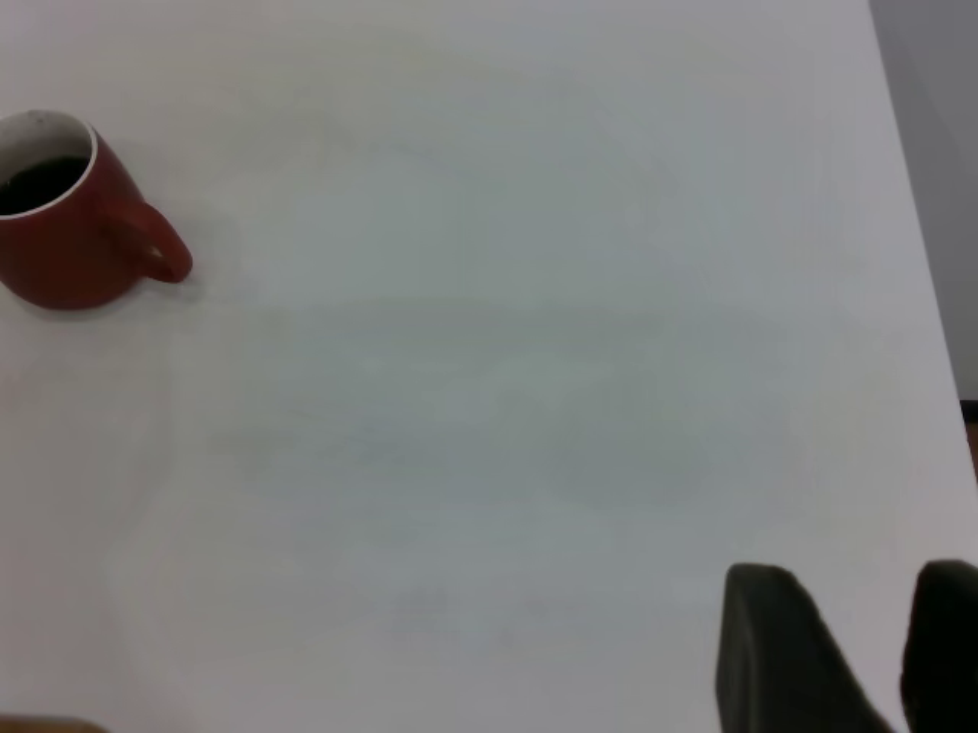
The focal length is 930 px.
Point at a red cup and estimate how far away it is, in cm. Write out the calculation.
Position in the image: (77, 251)
Opposite edges: (96, 132), (96, 306)
Size in the image = 306 − 132 = 174 px
True size ≈ 10.5 cm
Depth = focal length × true size ÷ size in the image = 930 × 10.5 ÷ 174 = 56.1 cm
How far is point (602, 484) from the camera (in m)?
0.504
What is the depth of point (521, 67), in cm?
65.5
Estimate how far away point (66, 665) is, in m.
0.453
